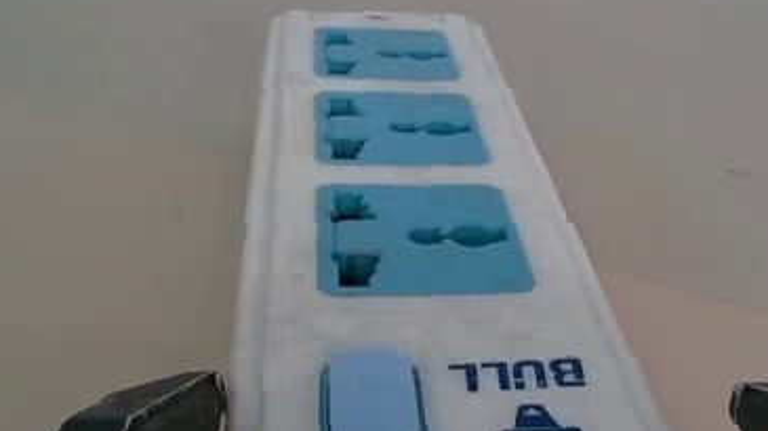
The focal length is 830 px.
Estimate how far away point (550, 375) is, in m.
0.112
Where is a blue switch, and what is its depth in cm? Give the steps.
Position in the image: (373, 419)
Endpoints: (320, 416), (422, 405)
Size in the image = sqrt((422 - 320)**2 + (416 - 405)**2) = 103 px
Real size ~ 1.3 cm
Depth = focal length * real size / size in the image = 830 * 1.3 / 103 = 10.5 cm
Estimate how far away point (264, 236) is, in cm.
13.7
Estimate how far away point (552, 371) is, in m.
0.112
